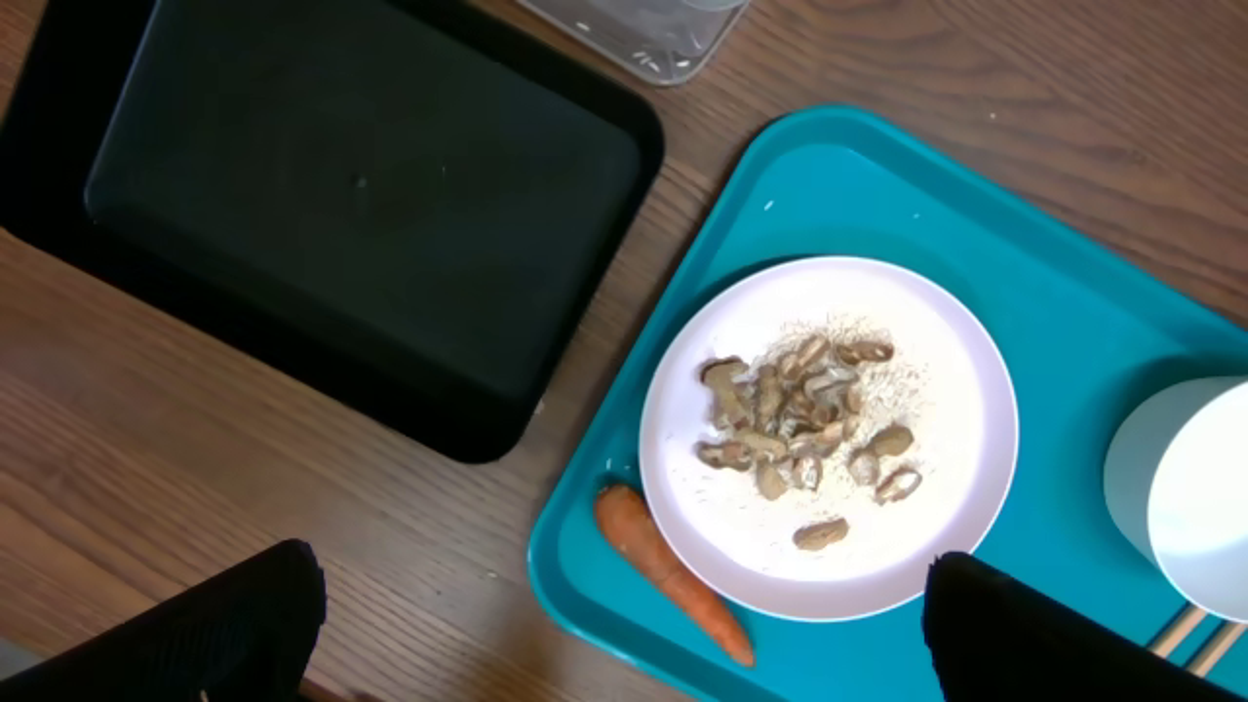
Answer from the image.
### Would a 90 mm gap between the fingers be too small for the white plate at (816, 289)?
yes

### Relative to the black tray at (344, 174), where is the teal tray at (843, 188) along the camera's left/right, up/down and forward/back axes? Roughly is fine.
249 mm to the right, 8 mm down, 5 mm back

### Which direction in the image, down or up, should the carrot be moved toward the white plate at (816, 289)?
up

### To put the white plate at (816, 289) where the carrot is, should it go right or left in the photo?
left

